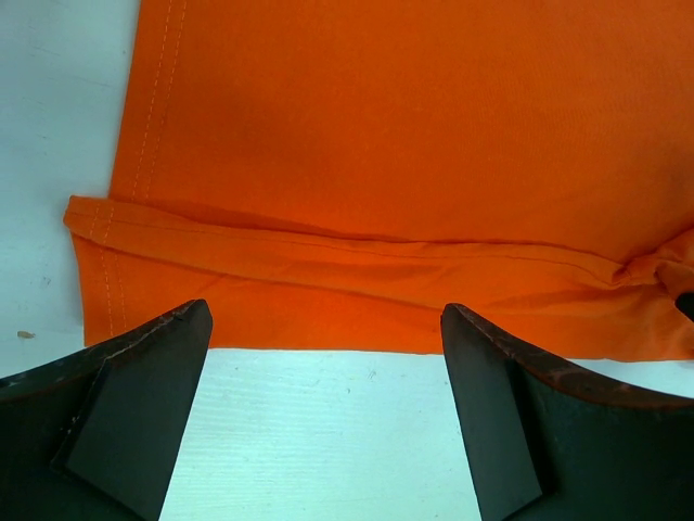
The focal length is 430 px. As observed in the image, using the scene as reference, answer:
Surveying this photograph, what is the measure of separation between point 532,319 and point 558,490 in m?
0.278

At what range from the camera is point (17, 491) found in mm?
67

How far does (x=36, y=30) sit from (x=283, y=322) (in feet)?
0.576

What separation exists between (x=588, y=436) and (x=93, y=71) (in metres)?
0.216

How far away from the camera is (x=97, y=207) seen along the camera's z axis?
7.71 inches

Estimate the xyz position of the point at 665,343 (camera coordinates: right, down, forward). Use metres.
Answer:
(0.307, 0.074, 0.395)

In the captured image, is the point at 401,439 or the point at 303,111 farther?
the point at 401,439

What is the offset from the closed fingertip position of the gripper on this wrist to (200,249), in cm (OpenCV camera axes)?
(-6.5, -2.5, 6.5)

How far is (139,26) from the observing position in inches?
7.17

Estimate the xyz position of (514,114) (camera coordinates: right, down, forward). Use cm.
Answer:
(11.0, -9.4, 26.5)

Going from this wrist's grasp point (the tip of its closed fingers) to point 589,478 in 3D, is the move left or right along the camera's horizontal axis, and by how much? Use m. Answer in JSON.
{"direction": "right", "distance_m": 0.043}

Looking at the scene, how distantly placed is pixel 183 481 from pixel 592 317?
33.6 centimetres

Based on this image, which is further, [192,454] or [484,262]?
[484,262]

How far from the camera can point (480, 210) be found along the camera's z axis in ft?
0.913

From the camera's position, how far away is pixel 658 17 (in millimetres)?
281

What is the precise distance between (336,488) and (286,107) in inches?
10.51

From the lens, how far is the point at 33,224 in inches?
7.55

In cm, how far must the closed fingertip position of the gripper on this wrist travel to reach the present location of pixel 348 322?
11.9

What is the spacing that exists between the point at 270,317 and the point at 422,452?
0.603 feet

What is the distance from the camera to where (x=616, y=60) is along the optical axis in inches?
11.02

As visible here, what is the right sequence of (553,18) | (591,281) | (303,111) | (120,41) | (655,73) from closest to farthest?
(120,41)
(303,111)
(553,18)
(655,73)
(591,281)

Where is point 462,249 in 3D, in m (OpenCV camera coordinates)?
(0.081, -0.010, 0.280)

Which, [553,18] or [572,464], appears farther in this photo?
[553,18]

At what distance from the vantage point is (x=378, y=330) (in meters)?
0.278

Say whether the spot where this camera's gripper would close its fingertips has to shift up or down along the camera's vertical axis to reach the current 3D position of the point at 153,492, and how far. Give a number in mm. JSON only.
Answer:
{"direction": "down", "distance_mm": 42}

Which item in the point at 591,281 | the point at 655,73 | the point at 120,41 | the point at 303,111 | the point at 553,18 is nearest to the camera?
the point at 120,41

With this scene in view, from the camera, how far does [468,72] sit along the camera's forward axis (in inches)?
9.62
